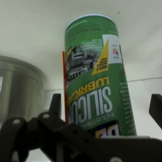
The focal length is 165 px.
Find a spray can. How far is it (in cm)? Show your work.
Location: (94, 74)
Endpoints: (64, 82), (125, 72)
Size in pixels = √((125 - 64)² + (82 - 72)²) = 62 px
Actual size ≈ 6.1 cm
Distance from the camera = focal length · actual size / size in pixels = 165 · 6.1 / 62 = 16.2 cm
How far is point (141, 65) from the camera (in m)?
0.296
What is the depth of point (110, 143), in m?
0.091
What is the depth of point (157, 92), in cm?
34.4
